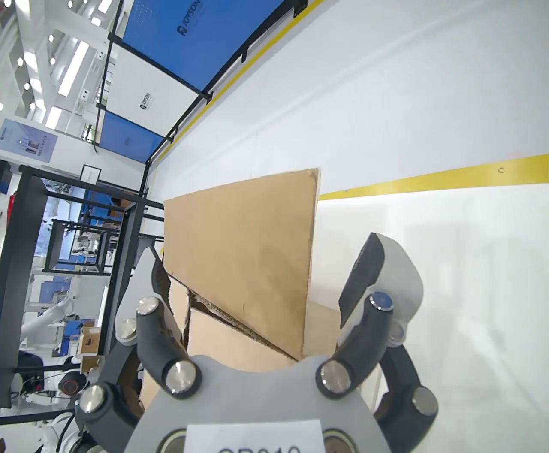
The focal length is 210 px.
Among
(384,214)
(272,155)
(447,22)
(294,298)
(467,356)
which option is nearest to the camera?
(294,298)

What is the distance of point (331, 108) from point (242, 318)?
1.311 m

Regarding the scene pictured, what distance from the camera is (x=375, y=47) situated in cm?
100.6

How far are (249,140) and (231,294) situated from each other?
1727 millimetres

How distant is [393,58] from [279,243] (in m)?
1.294

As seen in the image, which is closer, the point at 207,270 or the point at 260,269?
the point at 260,269

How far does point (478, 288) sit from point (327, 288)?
161mm

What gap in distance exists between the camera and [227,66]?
223.5cm

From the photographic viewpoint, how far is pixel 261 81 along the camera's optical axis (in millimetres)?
1768

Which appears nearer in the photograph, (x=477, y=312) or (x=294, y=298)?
(x=294, y=298)

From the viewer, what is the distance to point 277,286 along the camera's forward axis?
13.9cm

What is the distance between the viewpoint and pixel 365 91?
1.014 m

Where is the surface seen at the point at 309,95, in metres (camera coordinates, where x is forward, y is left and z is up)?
(1.310, -0.281, 0.842)

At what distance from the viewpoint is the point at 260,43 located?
193.3cm

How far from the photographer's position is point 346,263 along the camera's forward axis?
0.895 ft

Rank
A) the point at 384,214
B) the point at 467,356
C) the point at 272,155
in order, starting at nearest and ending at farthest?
the point at 467,356 → the point at 384,214 → the point at 272,155

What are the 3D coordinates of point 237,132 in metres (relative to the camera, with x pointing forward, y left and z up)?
(1.880, 0.266, 0.843)

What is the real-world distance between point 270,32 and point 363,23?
1.121 metres

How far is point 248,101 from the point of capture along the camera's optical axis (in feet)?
6.072

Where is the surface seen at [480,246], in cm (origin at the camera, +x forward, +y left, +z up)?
(17.6, -19.7, -1.9)

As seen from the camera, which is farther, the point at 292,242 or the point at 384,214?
the point at 384,214

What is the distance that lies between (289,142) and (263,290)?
1.361m

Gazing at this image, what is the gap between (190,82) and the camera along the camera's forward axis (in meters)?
2.475
